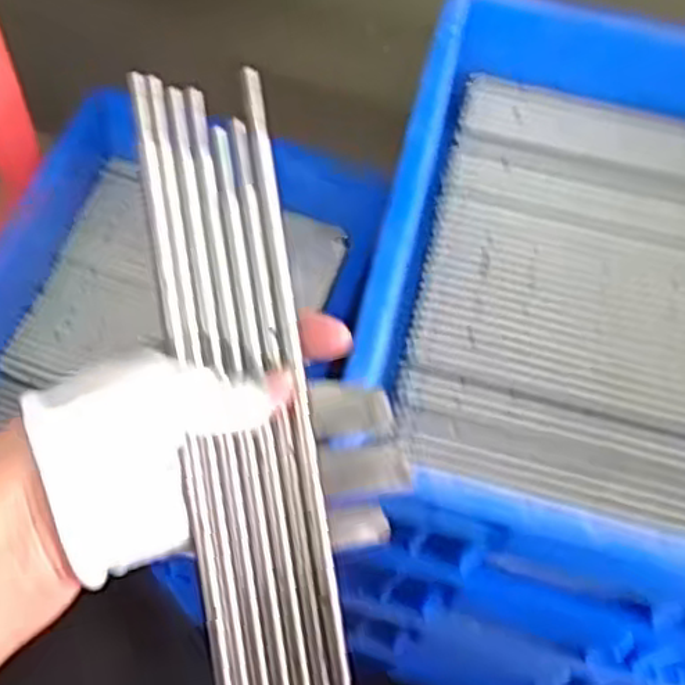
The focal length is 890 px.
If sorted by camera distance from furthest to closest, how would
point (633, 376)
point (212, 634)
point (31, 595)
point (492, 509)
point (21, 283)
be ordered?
point (21, 283) > point (633, 376) > point (492, 509) > point (212, 634) > point (31, 595)

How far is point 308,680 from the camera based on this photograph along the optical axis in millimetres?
342

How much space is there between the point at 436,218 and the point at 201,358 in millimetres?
333

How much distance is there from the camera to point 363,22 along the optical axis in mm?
1306

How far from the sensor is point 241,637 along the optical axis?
13.39 inches

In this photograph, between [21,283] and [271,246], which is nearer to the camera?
[271,246]

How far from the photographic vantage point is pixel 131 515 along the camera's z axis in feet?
1.07

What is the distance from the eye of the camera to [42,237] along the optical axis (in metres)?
0.83

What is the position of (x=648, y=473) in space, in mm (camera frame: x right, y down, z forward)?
(185, 82, 569)

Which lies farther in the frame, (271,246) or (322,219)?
(322,219)

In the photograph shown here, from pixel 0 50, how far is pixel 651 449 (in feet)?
1.85

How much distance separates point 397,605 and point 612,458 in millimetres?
180

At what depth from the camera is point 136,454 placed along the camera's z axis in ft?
1.07

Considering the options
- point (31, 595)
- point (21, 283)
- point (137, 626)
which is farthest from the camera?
point (21, 283)

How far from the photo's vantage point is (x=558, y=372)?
0.60m

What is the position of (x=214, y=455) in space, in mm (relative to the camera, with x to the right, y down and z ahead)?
(-51, 45, 347)

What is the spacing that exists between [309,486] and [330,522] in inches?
0.69

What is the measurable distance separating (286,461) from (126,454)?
65mm

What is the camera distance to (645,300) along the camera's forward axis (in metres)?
0.63

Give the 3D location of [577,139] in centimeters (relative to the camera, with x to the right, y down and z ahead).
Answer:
(17.1, -14.8, 69.5)

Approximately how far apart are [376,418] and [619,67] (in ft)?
1.48

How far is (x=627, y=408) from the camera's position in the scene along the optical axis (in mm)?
592

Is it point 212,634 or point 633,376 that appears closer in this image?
point 212,634
